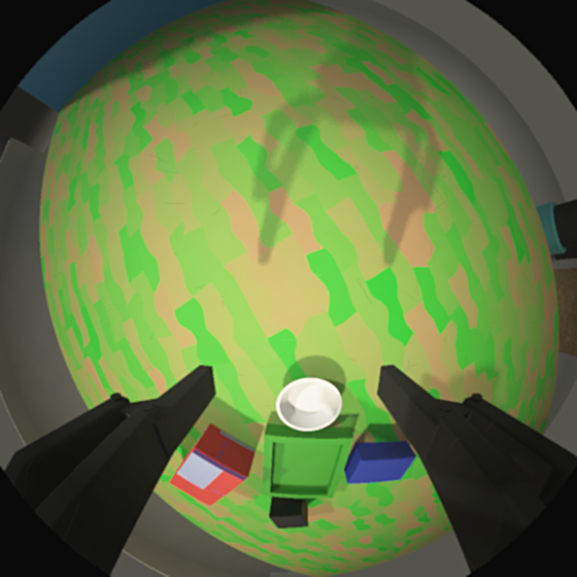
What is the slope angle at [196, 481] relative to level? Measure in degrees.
0°
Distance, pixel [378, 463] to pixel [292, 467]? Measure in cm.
8.3 centimetres
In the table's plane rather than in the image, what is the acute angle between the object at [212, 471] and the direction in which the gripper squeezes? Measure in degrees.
56°
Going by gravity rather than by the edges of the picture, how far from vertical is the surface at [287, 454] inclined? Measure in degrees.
90°
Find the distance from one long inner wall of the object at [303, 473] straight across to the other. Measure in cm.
6.1 centimetres
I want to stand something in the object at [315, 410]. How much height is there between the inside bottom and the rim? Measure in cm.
1.2 centimetres
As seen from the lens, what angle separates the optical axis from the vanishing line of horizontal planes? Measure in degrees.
87°
